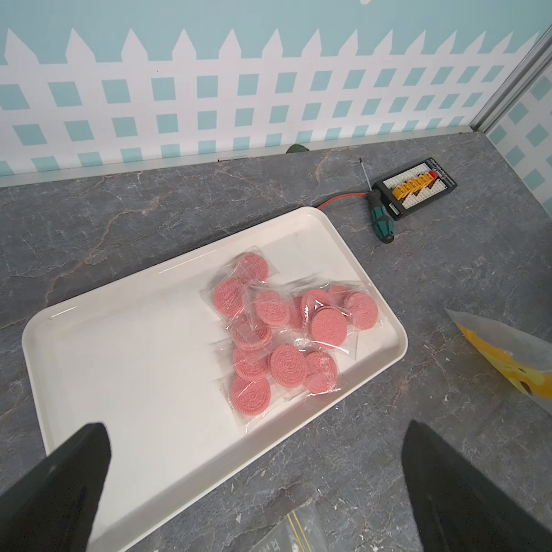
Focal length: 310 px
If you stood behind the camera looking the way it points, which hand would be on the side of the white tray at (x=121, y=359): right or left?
left
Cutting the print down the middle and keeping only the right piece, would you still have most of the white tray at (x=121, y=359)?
no
